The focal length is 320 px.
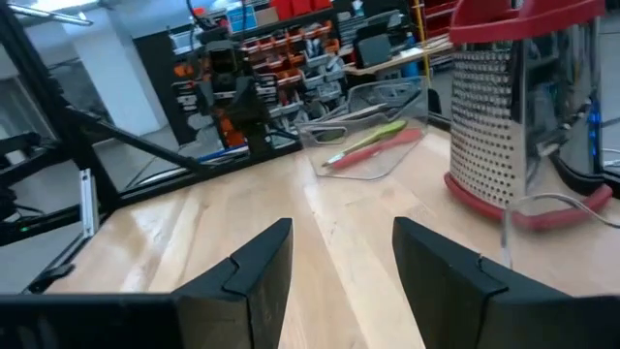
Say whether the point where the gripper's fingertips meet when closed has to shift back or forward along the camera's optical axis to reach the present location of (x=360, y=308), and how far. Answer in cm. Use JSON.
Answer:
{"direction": "forward", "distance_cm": 17.8}

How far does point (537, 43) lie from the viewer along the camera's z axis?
25.2cm

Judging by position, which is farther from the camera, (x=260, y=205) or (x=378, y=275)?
(x=260, y=205)

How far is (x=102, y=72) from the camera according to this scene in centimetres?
471.8

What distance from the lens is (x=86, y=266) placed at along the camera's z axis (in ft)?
1.68

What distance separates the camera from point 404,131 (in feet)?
2.08

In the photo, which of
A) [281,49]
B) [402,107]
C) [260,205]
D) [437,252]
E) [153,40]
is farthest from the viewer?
[153,40]

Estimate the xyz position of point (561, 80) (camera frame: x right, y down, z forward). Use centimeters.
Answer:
(21.2, -8.1, 26.4)

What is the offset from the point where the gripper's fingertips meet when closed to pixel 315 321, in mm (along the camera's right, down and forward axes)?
(-6, 115, 180)

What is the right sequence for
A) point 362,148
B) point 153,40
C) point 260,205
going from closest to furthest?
point 260,205
point 362,148
point 153,40

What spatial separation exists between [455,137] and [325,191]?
22.0cm

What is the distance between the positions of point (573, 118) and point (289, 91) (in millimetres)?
2306

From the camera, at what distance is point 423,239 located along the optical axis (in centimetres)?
8.5

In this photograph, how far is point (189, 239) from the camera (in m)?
0.50

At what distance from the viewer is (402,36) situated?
2.97 meters

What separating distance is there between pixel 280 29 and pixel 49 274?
2.05 m

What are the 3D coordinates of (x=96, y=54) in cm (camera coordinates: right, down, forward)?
(-317.9, -180.5, 462.7)

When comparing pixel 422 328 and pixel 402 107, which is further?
pixel 402 107

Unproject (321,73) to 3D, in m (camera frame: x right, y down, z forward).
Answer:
(0.077, -0.775, 2.363)

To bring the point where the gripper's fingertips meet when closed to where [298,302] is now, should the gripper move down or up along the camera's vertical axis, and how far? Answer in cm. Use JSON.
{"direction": "down", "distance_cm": 10.8}

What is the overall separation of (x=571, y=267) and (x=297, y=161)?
0.50 m

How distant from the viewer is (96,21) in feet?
14.77

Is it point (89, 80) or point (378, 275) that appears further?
point (89, 80)

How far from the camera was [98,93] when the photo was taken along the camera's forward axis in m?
4.81

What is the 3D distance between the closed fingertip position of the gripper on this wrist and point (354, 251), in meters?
0.27

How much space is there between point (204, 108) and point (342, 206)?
28.9 centimetres

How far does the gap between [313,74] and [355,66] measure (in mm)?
335
